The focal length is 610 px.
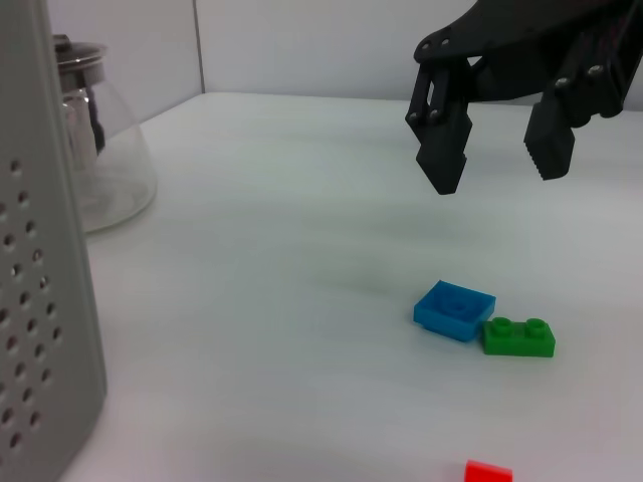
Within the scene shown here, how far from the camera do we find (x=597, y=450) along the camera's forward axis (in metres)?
0.239

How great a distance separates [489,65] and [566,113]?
0.157 feet

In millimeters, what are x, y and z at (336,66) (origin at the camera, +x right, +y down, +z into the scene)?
(26, -221, 758)

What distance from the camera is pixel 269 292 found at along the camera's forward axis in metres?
0.350

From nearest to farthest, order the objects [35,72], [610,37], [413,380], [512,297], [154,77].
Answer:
[35,72] → [610,37] → [413,380] → [512,297] → [154,77]

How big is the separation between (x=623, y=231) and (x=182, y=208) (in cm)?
31.0

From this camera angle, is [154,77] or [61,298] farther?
[154,77]

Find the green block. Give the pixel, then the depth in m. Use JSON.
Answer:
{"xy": [517, 338], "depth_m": 0.290}

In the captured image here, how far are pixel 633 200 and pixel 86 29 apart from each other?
0.496 metres

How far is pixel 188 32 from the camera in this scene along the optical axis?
76.1 cm

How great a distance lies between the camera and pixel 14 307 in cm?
19.1

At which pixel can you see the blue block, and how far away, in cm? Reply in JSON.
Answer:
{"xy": [454, 307], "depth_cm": 31.1}

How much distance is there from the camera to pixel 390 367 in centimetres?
28.7

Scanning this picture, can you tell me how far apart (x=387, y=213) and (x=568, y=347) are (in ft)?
0.589

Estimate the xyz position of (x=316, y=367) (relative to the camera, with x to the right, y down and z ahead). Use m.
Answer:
(0.001, 0.058, 0.289)

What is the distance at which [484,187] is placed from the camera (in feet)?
1.604

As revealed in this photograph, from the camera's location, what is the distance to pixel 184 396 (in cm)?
27.3

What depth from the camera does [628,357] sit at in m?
0.290

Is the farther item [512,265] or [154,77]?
[154,77]
